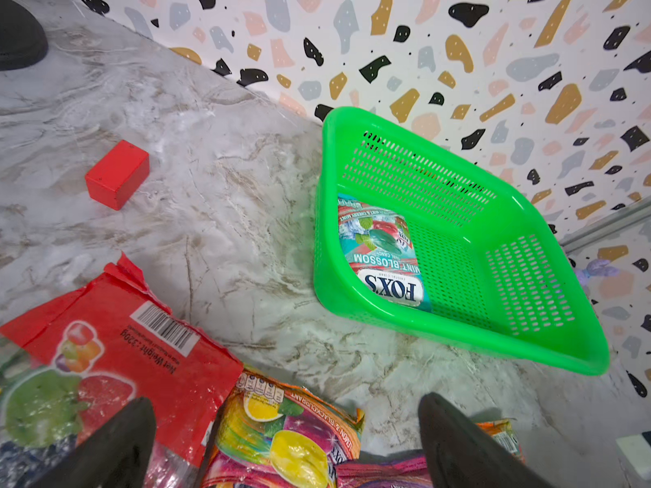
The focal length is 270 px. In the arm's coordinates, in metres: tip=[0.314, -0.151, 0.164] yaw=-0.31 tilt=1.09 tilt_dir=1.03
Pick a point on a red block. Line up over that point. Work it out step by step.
Red block: pixel (115, 177)
Going straight down, the gripper lands at: (216, 425)
Offset right in the image ≈ -0.115 m
Offset up in the image ≈ 0.182 m
Image right, in the arm's axes = (cos(yaw), sin(yaw)) = (cos(-0.31), sin(-0.31)) = (0.952, -0.305)
Image up, in the arm's axes = (-sin(yaw), cos(yaw)) = (0.305, 0.952)
Move = offset right × image right + offset up × image up = -0.115 × (0.952, -0.305) + 0.182 × (0.305, 0.952) = (-0.054, 0.208) m
New position = tip + move = (0.314, -0.151) + (-0.054, 0.208) = (0.260, 0.057) m
Length of the move = √((-0.054)² + 0.208²) = 0.215 m
Lined up already (within 0.02 m)? 0.215 ≥ 0.02, so no
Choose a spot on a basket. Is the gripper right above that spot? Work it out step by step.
Basket: pixel (511, 307)
Going straight down, the gripper lands at: (216, 425)
Offset right in the image ≈ 0.396 m
Offset up in the image ≈ 0.140 m
Image right, in the arm's axes = (cos(yaw), sin(yaw)) = (cos(-0.31), sin(-0.31)) = (0.952, -0.305)
Image up, in the arm's axes = (-sin(yaw), cos(yaw)) = (0.305, 0.952)
Move = offset right × image right + offset up × image up = 0.396 × (0.952, -0.305) + 0.140 × (0.305, 0.952) = (0.420, 0.013) m
New position = tip + move = (0.314, -0.151) + (0.420, 0.013) = (0.734, -0.138) m
Length of the move = √(0.420² + 0.013²) = 0.420 m
Lined up (within 0.02 m)? 0.420 ≥ 0.02, so no
